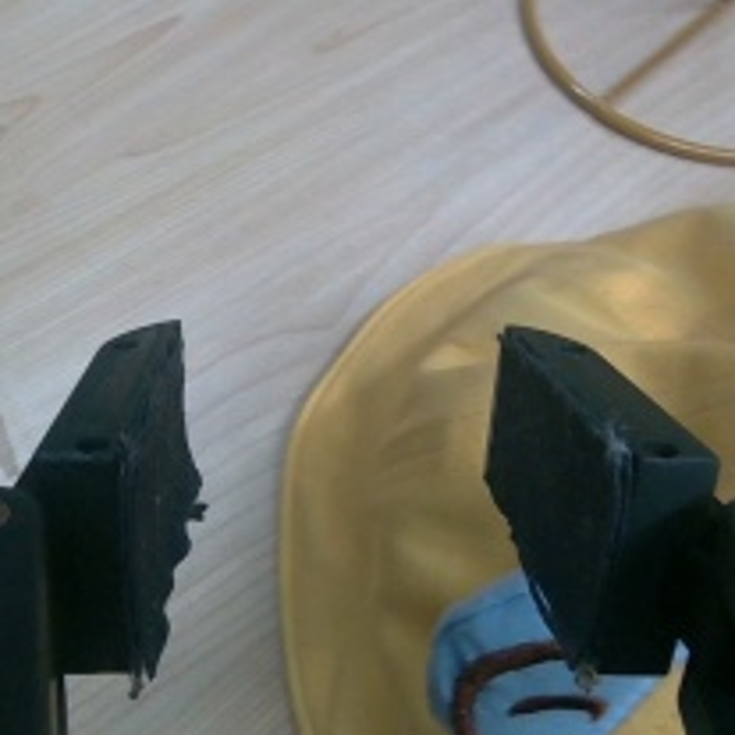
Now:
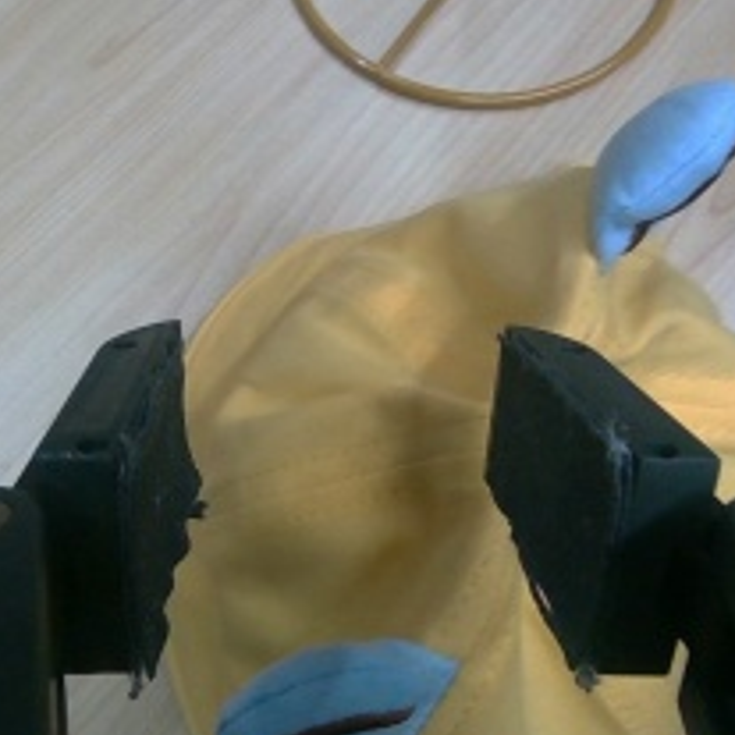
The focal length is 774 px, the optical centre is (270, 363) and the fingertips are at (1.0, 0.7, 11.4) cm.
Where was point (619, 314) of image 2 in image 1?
out of view
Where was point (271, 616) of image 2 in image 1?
[453, 570]
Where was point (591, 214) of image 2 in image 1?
out of view
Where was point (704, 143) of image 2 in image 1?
out of view
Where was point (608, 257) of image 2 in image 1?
out of view
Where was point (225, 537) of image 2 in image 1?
[410, 484]
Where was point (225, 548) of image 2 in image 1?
[411, 493]
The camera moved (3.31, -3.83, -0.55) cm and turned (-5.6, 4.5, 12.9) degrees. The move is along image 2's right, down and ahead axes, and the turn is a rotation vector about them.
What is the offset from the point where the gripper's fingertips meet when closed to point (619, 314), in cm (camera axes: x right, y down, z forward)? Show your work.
Same point in image 1: out of view, so can't triangulate
Depth ≈ 14.7 cm
Right of the camera = (x − centre x) × depth / focal length = (619 − 270) × 14.7 / 774 = 6.6 cm
Down from the camera = (y − centre y) × depth / focal length = (314 − 363) × 14.7 / 774 = -0.9 cm
From the fingertips = (right, down, depth) − fingertips = (6.6, -0.9, 14.7) − (1.0, 0.7, 11.4) = (5.6, -1.6, 3.3) cm
Would the fingertips close on that exact spot? no
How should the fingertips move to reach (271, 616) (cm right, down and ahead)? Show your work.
Same point in image 1: (453, 570)
Lens distortion: small
Without the rotation = (453, 570) rotated by (5.6, -4.5, -12.9) degrees = (419, 451)
Shift in y = 451 − 616 = -165 px
Pixels from centre = 451 − 363 = 88 px
Depth = (focal length × move down − pixels from centre × move ahead) / shift = (774 × (-3.83) − 88 × (-0.55)) / (-165) = (-2964.42 − (-48.4)) / (-165) = -2916.02 / (-165) = 17.7 cm
Right of the camera = (x − centre x) × depth / focal length = (271 − 270) × 17.7 / 774 = 0.0 cm
Down from the camera = (y − centre y) × depth / focal length = (616 − 363) × 17.7 / 774 = 5.8 cm
From the fingertips = (right, down, depth) − fingertips = (0.0, 5.8, 17.7) − (1.0, 0.7, 11.4) = (-1.0, 5.1, 6.3) cm
Would the fingertips close on that exact spot? no
